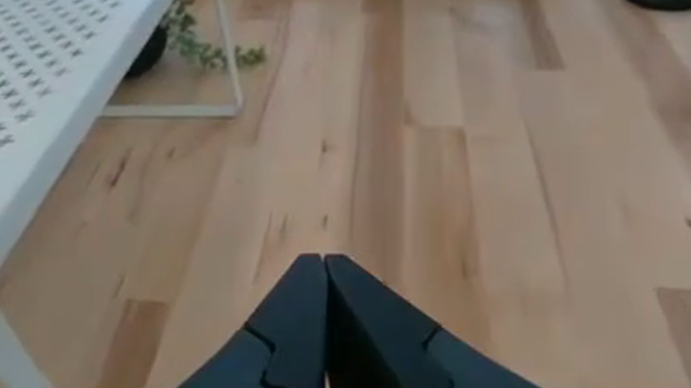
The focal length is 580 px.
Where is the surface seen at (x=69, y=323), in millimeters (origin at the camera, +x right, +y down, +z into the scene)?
(-162, 76, 321)

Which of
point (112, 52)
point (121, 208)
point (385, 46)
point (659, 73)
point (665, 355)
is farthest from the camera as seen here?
point (385, 46)

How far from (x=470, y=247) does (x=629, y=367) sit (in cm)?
10.3

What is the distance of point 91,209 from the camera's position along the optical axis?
1.299ft

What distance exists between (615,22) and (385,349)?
575 millimetres

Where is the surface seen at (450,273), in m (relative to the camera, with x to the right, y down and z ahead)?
(0.060, 0.046, 0.345)

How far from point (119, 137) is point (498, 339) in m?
0.333

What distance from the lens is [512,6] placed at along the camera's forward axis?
0.598 m

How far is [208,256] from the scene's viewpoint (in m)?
0.360

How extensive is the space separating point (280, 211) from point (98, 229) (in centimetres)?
12.8

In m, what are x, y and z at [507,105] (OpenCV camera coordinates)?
(0.125, -0.070, 0.470)

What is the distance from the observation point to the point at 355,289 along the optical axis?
0.089 metres

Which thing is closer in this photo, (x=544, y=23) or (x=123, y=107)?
(x=123, y=107)

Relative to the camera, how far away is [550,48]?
20.91 inches

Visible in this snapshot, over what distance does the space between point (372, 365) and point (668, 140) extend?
42.4 cm

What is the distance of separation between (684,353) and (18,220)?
30.8 centimetres

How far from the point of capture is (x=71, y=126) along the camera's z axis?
20.9 cm

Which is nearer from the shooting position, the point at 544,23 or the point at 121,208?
the point at 121,208

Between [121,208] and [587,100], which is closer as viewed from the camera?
[121,208]

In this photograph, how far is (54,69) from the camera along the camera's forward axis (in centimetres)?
23.7

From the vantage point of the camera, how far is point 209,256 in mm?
360

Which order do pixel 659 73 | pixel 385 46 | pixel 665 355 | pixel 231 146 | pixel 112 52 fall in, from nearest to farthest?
1. pixel 112 52
2. pixel 665 355
3. pixel 231 146
4. pixel 659 73
5. pixel 385 46

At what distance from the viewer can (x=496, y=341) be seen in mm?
311
